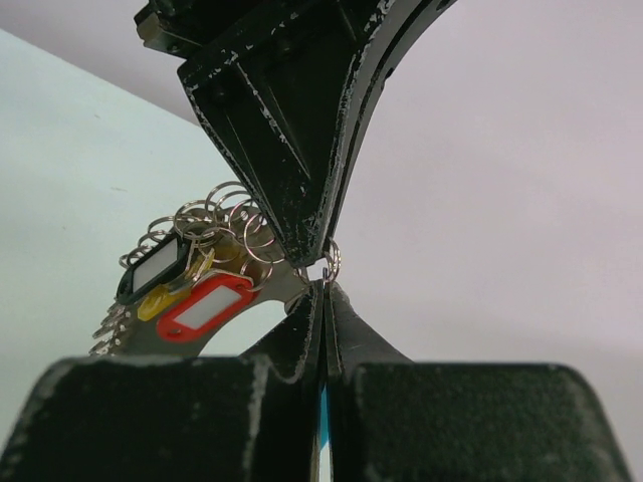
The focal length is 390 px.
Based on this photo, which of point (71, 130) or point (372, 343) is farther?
point (71, 130)

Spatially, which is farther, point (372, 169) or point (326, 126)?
point (372, 169)

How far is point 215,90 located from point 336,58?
1.86 inches

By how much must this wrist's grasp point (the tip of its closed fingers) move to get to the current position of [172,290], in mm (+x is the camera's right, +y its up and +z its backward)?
(-69, -5, -31)

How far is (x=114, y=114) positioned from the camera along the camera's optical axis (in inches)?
23.80

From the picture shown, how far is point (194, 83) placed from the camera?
14.5 cm

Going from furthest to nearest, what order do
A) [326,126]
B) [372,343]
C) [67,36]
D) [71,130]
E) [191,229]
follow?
[67,36], [71,130], [191,229], [326,126], [372,343]

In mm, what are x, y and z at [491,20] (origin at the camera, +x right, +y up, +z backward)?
(305, 411, -715)

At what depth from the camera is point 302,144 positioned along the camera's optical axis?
0.147 meters

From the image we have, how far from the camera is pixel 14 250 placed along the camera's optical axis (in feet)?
1.178

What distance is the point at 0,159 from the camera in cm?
39.8

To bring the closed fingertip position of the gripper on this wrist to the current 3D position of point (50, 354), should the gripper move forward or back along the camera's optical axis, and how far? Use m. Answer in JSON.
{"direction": "forward", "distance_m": 0.186}

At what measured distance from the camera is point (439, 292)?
0.726 metres

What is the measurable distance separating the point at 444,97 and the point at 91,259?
646 millimetres

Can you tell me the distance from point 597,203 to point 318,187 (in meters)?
0.663

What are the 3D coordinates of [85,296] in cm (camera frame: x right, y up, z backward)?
(-24.3, -5.3, -39.4)

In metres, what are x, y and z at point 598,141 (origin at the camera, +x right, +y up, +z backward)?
(0.450, 0.170, -0.641)

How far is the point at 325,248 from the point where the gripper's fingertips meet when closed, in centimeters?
2.1

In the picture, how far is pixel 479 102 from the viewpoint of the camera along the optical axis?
0.716 meters

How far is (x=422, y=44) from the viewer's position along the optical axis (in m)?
0.762

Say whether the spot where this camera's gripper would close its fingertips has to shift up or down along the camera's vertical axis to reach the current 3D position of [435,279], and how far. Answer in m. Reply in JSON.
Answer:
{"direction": "down", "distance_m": 0.049}

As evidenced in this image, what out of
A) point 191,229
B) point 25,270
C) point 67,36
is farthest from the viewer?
point 67,36

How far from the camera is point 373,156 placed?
2.589ft

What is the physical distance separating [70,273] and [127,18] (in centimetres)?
47.2

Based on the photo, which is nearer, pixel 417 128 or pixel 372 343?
pixel 372 343

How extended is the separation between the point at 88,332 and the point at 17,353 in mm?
64

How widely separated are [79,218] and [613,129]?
31.05 inches
